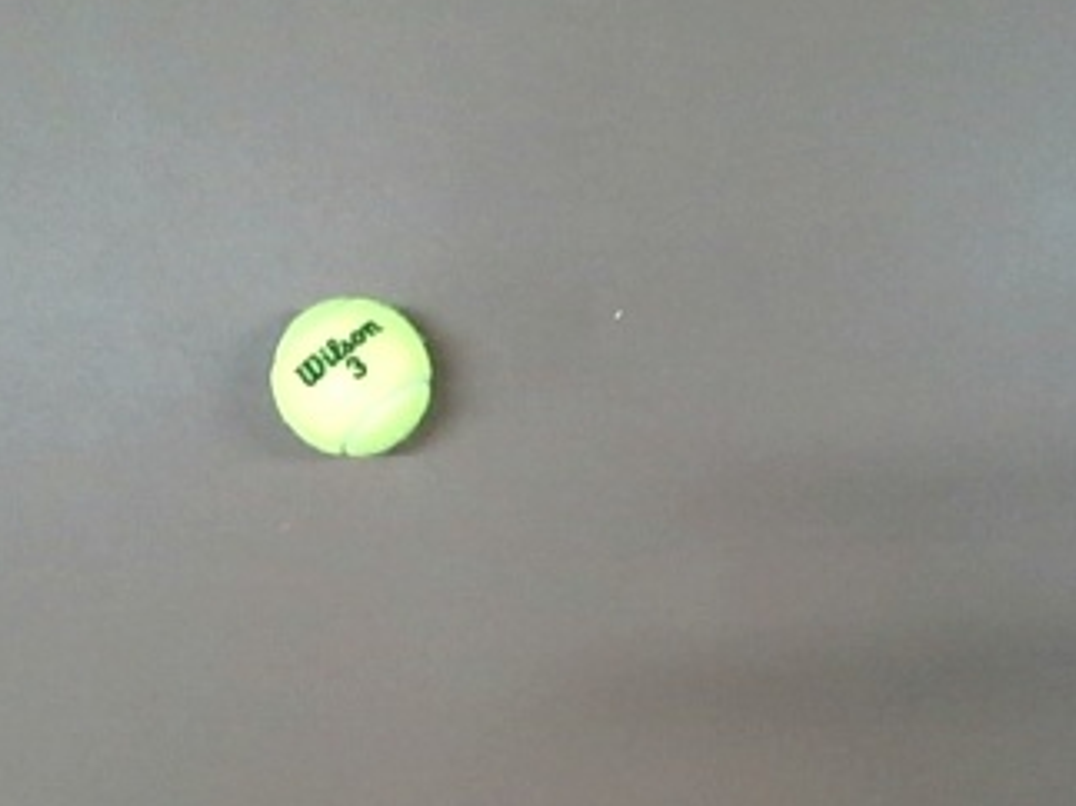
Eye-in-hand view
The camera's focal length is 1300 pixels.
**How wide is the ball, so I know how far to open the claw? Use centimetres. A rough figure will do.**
I'd say 7 cm.

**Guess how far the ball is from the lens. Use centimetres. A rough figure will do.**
It's about 54 cm away.

